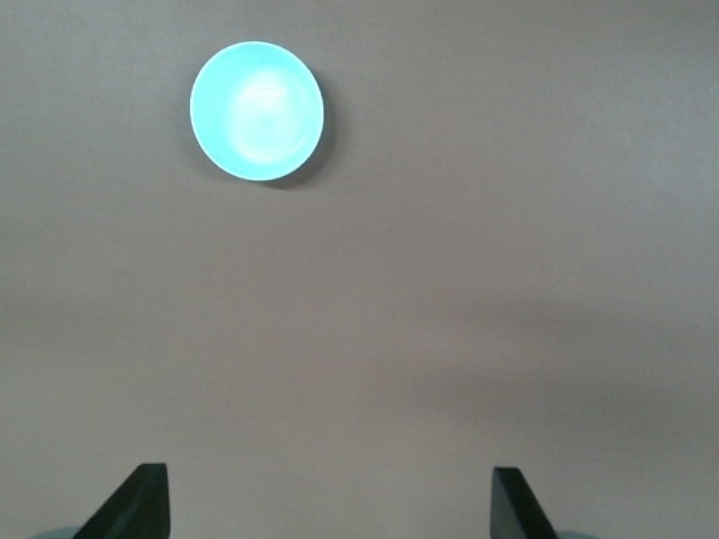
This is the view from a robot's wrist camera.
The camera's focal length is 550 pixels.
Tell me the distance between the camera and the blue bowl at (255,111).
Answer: 53.2 cm
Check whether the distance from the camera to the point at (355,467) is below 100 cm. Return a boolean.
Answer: true
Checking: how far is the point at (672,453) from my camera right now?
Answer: 57.4 cm
